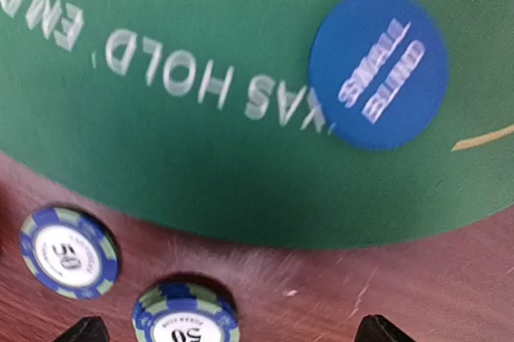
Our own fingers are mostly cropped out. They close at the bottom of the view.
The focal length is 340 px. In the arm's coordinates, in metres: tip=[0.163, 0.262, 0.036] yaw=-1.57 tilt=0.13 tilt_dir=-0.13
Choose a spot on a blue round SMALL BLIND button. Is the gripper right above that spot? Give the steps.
Blue round SMALL BLIND button: pixel (379, 70)
Going straight down, the gripper lands at: (230, 287)
Gap right in the picture ≈ 0.045 m
Gap up in the picture ≈ 0.078 m
Picture right, in the arm's axes = (cos(yaw), sin(yaw)) = (cos(-1.57), sin(-1.57)) = (0.001, -1.000)
Picture up, in the arm's axes = (-sin(yaw), cos(yaw)) = (1.000, 0.001)
Move = gap right × picture right + gap up × picture up = 0.045 × (0.001, -1.000) + 0.078 × (1.000, 0.001) = (0.078, -0.045) m
Target = tip + move = (0.163, 0.262) + (0.078, -0.045) = (0.241, 0.217) m
Distance to move = √(0.078² + (-0.045)²) = 0.090 m
Lined up (within 0.02 m)? 0.090 ≥ 0.02, so no
